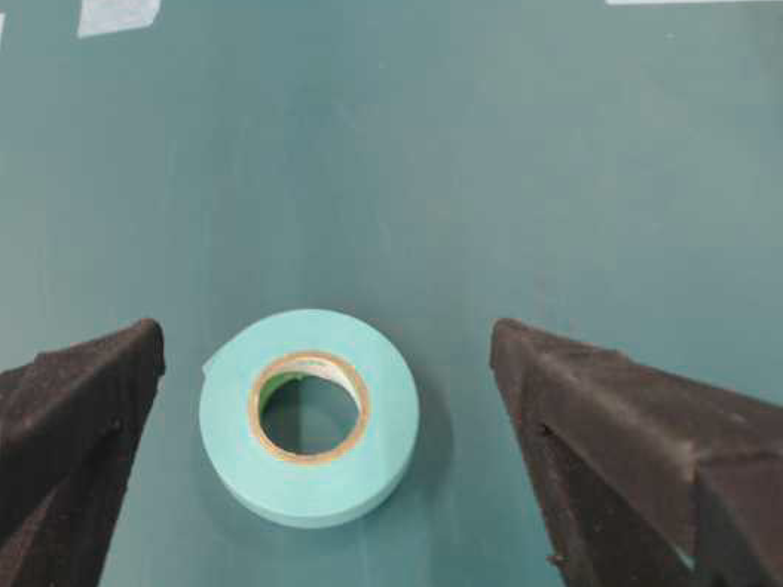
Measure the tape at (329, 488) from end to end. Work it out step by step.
Physical span ≈ 5.3 cm
Endpoints: (199, 418), (418, 418)
Apparent span = 418 - 199 = 219 px
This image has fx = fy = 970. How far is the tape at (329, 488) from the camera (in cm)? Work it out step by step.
Distance = focal length * physical span / apparent span = 970 * 5.3 / 219 = 23.5 cm
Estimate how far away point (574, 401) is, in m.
0.117
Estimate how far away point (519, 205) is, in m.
0.270
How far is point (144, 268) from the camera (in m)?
0.268
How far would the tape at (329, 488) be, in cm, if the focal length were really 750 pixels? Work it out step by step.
Distance = focal length * physical span / apparent span = 750 * 5.3 / 219 = 18.2 cm
